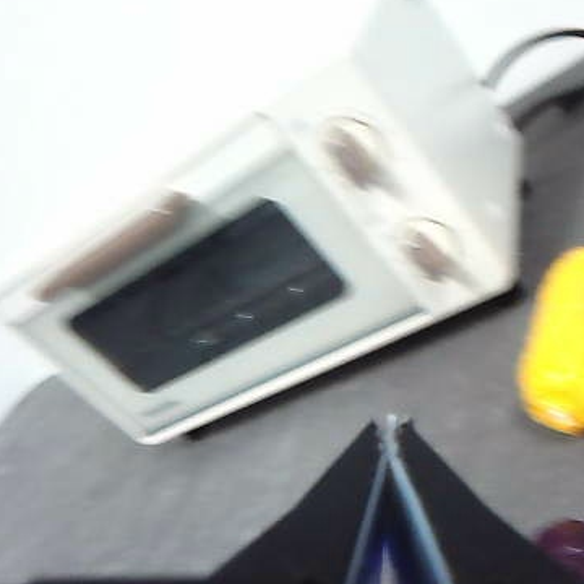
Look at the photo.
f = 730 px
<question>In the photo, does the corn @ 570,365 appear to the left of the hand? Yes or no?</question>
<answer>No</answer>
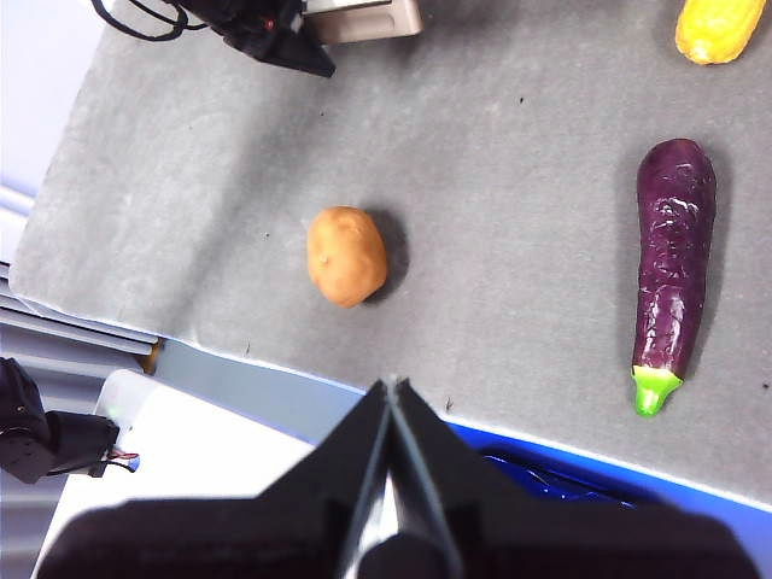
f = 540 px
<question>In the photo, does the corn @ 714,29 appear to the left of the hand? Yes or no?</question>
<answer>No</answer>
